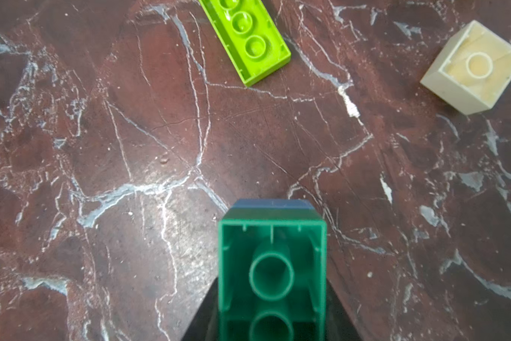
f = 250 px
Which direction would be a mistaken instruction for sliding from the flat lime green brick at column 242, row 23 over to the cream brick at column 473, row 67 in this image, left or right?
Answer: Left.
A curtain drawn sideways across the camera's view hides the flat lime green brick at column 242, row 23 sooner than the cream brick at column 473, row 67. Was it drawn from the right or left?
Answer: Left.
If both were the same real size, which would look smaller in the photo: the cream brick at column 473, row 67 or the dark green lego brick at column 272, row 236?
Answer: The cream brick.
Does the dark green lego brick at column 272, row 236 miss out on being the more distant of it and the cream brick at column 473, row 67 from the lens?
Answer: Yes.
